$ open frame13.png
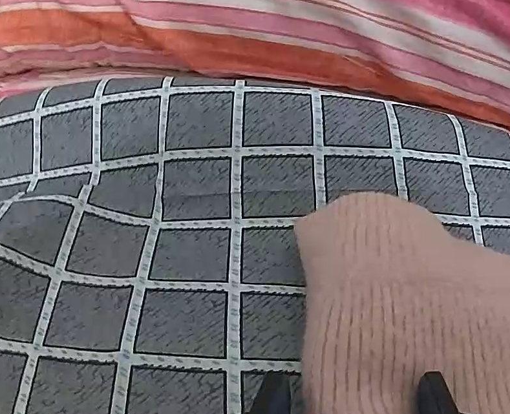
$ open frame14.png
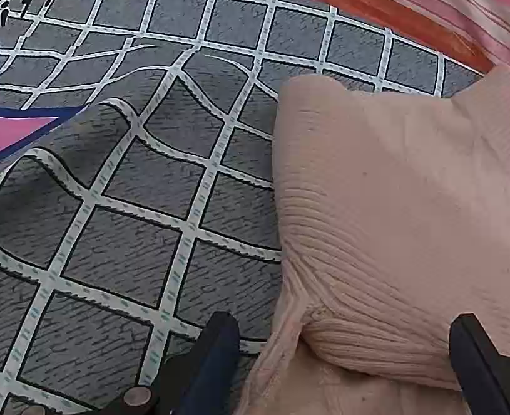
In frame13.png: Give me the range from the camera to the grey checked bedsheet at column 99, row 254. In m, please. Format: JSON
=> {"result_m": 0.181}
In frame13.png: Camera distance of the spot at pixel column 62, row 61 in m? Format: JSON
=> {"result_m": 0.297}
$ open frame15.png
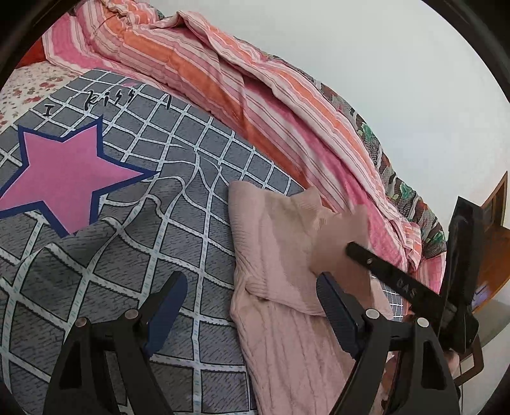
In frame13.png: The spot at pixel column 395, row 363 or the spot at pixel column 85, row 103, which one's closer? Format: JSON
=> {"result": "spot at pixel column 395, row 363"}
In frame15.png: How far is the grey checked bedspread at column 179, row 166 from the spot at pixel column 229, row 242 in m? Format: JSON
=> {"result_m": 0.099}
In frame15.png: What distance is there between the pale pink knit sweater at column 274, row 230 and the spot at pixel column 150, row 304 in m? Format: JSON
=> {"result_m": 0.197}
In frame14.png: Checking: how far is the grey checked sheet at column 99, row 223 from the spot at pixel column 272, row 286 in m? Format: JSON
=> {"result_m": 0.069}
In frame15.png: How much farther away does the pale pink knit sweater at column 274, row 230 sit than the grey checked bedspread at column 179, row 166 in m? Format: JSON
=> {"result_m": 0.062}
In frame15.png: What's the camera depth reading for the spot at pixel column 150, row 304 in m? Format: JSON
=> {"result_m": 0.074}
